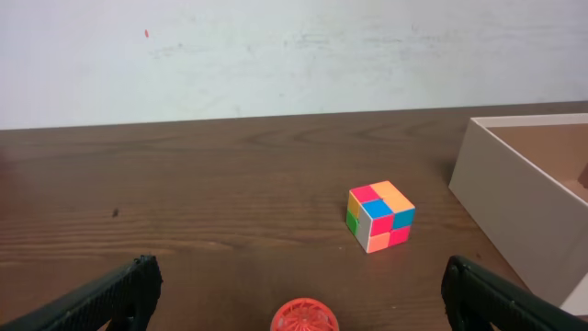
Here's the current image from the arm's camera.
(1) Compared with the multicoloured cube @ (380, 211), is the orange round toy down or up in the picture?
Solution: down
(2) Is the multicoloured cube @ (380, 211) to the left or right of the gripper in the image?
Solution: right
